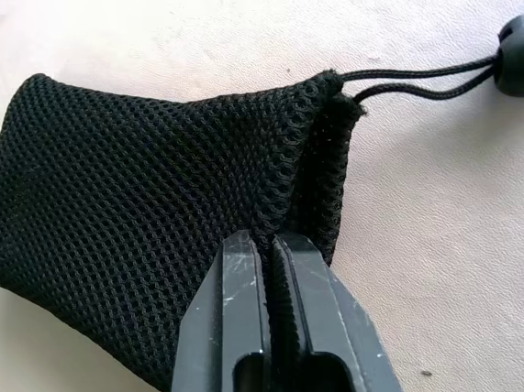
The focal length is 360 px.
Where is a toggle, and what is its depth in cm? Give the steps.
Position in the image: (512, 55)
Endpoints: (508, 22), (508, 95)
Size in pixels = 95 - 22 = 73 px
Actual size: about 1.8 cm
Distance from the camera = focal length * actual size / size in pixels = 360 * 1.8 / 73 = 8.9 cm
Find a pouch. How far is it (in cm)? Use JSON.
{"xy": [147, 211], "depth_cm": 11.1}
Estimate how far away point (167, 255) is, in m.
0.107
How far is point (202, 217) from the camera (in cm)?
10.3
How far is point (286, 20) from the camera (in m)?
0.131
